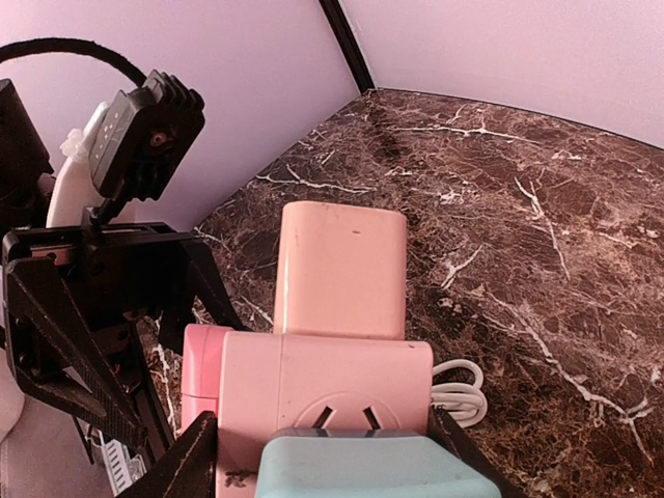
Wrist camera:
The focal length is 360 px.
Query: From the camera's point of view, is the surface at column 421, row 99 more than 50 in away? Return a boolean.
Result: false
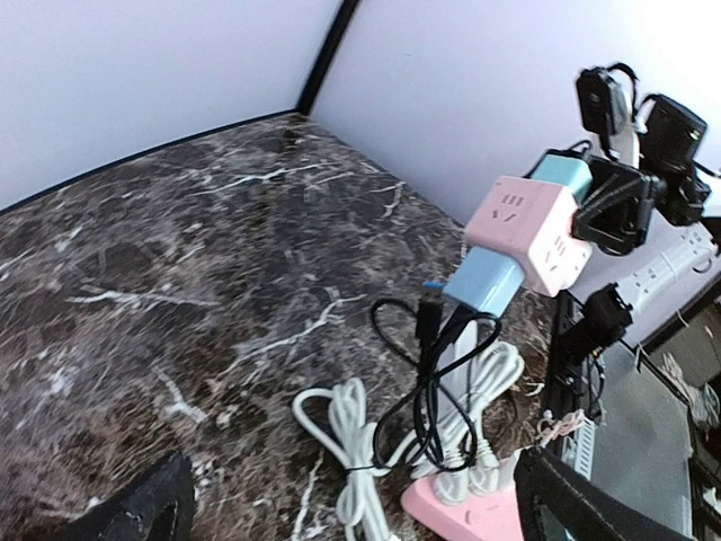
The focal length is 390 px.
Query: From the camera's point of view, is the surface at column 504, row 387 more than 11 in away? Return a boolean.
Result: true
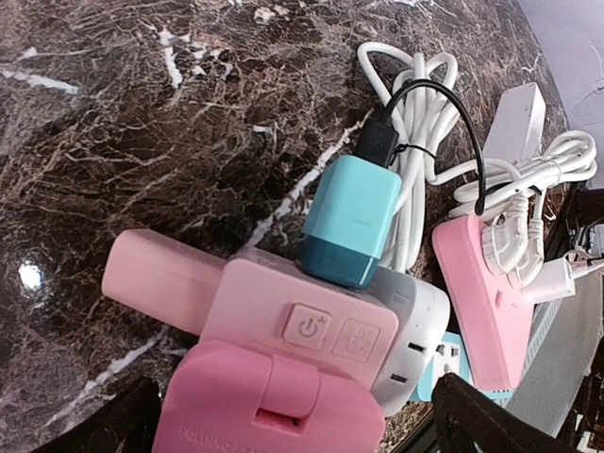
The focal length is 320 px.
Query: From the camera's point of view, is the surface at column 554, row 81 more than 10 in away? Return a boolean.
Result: true
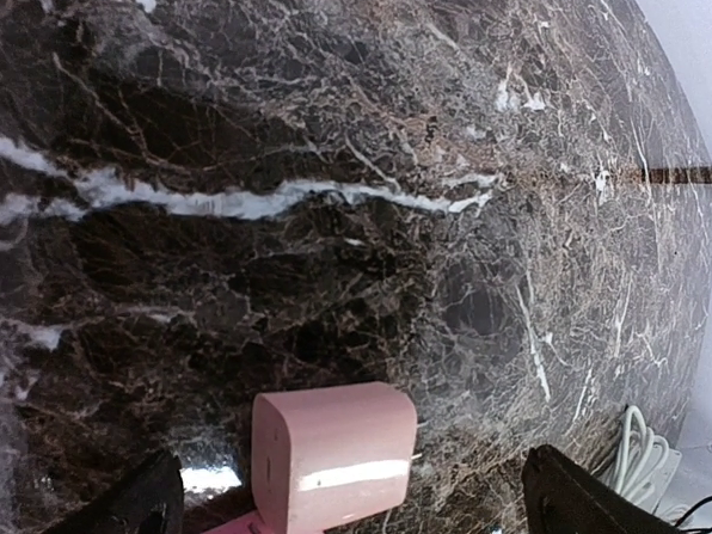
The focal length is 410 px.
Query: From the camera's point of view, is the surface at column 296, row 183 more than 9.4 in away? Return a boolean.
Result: false
